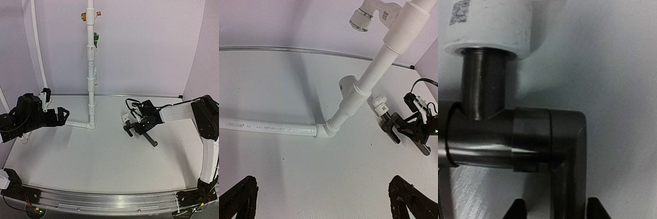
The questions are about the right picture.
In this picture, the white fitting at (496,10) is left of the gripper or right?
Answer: Left.
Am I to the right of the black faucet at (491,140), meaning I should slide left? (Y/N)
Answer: Y.
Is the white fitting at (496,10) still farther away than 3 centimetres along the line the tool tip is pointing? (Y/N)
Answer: N.
